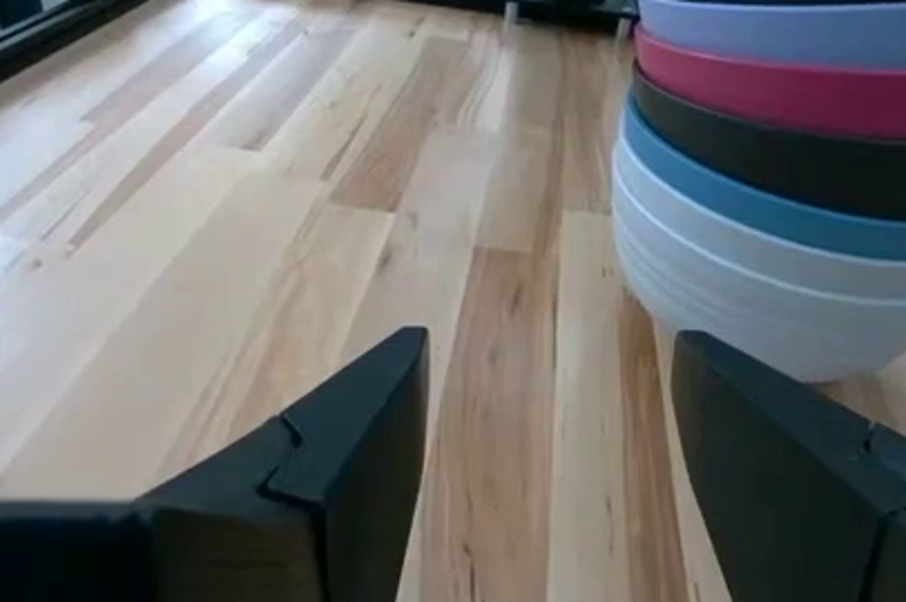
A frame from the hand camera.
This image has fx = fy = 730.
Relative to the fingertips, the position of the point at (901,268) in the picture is higher.
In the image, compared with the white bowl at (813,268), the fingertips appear lower.
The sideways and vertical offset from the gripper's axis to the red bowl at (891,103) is 10.0 centimeters right and 2.3 centimeters up.
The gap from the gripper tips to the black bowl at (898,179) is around 15.2 centimeters.
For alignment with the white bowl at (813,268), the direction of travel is right.
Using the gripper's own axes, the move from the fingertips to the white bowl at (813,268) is 8.6 centimeters right, 2.8 centimeters down and 10.9 centimeters forward.
